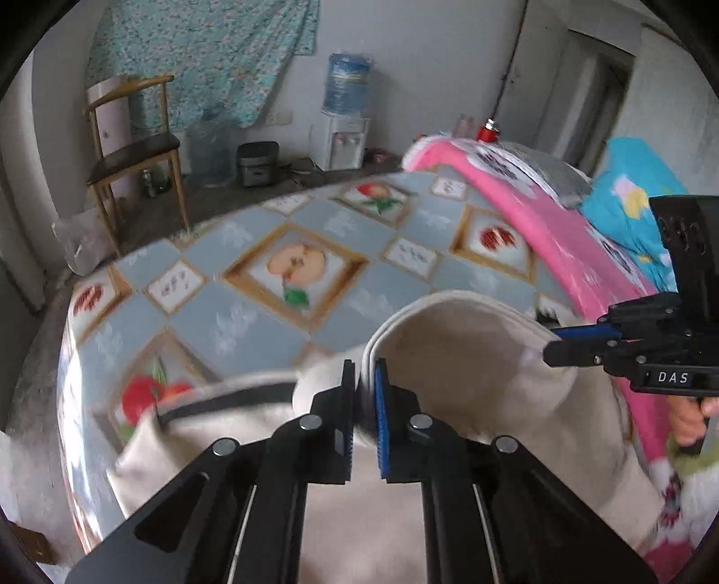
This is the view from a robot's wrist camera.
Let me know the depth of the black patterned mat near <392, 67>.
This image doesn't seem to have a black patterned mat in it.
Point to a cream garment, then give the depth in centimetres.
<472, 359>, 17.8 cm
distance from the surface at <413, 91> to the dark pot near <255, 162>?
about 115.5 cm
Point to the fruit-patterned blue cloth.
<279, 269>
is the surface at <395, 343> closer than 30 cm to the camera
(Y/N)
Y
